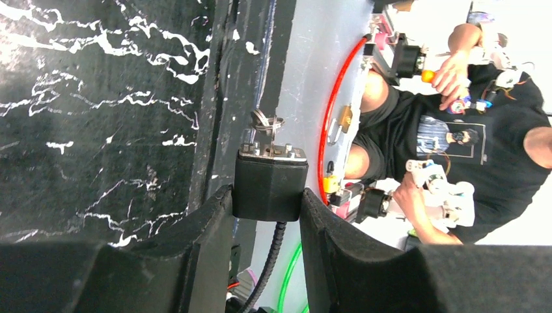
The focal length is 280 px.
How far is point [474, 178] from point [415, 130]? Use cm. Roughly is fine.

26 centimetres

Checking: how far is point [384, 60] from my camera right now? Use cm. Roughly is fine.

85 centimetres

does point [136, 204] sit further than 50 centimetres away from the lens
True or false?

false

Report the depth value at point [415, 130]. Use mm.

1086 millimetres

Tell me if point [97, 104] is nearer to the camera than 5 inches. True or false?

false

